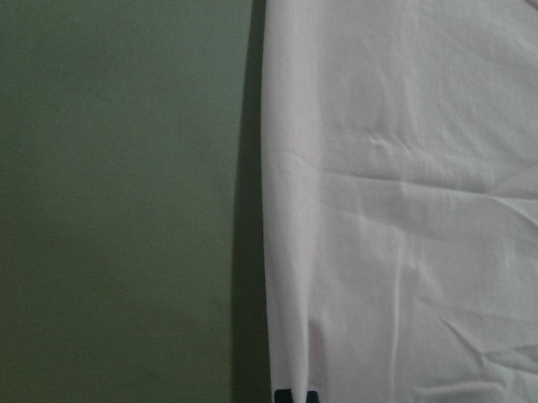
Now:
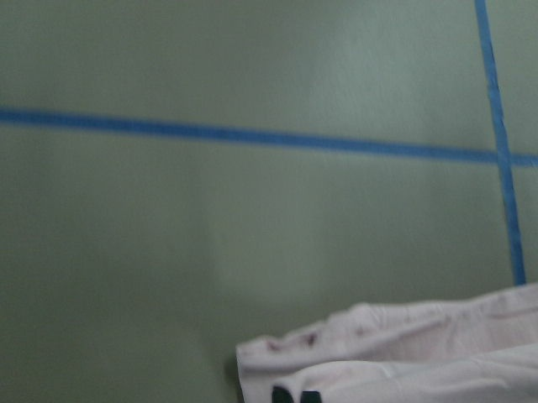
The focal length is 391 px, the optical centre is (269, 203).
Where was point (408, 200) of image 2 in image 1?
out of view
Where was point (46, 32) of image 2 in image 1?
out of view
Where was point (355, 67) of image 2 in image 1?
out of view
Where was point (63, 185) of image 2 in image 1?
out of view
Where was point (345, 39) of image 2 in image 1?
out of view
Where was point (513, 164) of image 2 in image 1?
out of view
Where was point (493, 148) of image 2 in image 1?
out of view
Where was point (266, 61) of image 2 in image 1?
out of view
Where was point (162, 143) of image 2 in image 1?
out of view
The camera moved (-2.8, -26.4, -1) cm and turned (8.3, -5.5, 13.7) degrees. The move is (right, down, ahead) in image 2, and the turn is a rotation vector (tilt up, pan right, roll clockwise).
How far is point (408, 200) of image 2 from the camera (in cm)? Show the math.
Same point in image 1: out of view, so can't triangulate
Estimated depth ~ 26.5 cm
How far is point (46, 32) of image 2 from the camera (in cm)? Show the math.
Same point in image 1: out of view, so can't triangulate
Estimated depth ~ 27.8 cm
